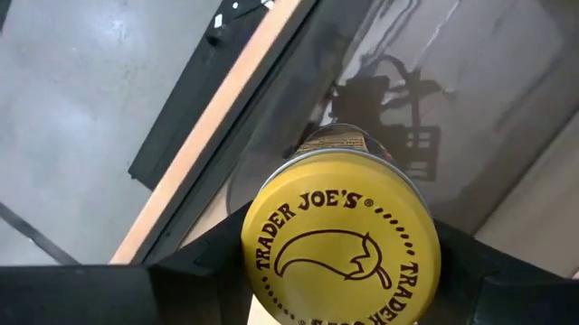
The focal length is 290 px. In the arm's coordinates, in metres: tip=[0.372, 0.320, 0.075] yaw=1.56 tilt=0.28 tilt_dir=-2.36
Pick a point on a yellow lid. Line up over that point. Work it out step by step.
Yellow lid: pixel (339, 248)
Where the gripper would land: (319, 216)
Gap right in the image ≈ 0.010 m
Gap up in the image ≈ 0.006 m, after correcting for the viewing angle (in raw pixels, the point is below the landing spot)
Image right, in the arm's axes = (cos(yaw), sin(yaw)) = (cos(1.56), sin(1.56)) = (0.011, 1.000)
Image up, in the arm's axes = (-sin(yaw), cos(yaw)) = (-1.000, 0.011)
Move = gap right * image right + gap up * image up = 0.010 * (0.011, 1.000) + 0.006 * (-1.000, 0.011) = (-0.006, 0.010) m
Goal = tip + move = (0.372, 0.320) + (-0.006, 0.010) = (0.366, 0.330) m
Length of the move = sqrt((-0.006)^2 + 0.010^2) = 0.012 m
Already lined up (within 0.02 m)? 0.012 < 0.02, so yes
